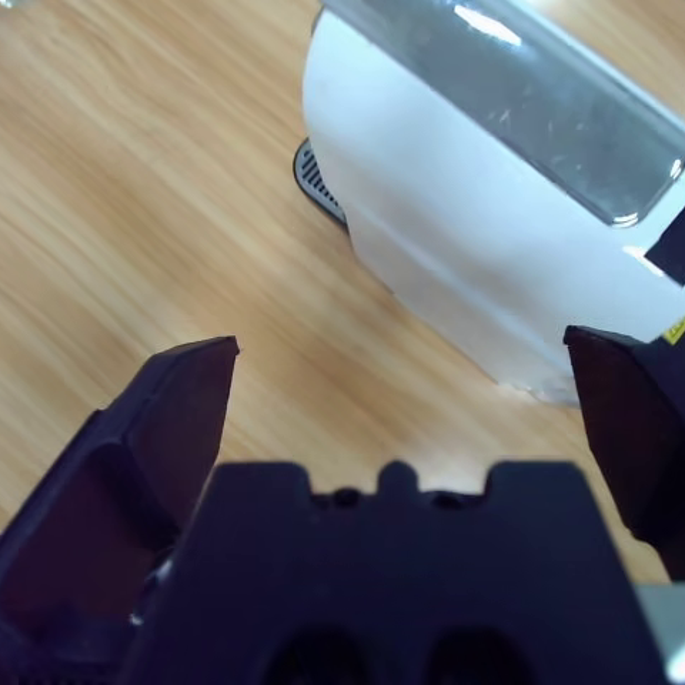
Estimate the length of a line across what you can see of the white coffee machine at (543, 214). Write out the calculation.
Actual size: about 18.7 cm
Opposite edges: (314, 31), (677, 321)
Size in pixels = sqrt((677 - 314)^2 + (321 - 31)^2) = 465 px
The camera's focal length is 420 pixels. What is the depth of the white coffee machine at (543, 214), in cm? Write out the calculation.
Depth = focal length * actual size / size in pixels = 420 * 18.7 / 465 = 16.9 cm
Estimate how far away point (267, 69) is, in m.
0.393
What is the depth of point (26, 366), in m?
0.365
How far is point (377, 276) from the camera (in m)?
0.372
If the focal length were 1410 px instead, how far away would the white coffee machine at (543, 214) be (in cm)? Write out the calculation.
Depth = focal length * actual size / size in pixels = 1410 * 18.7 / 465 = 56.7 cm
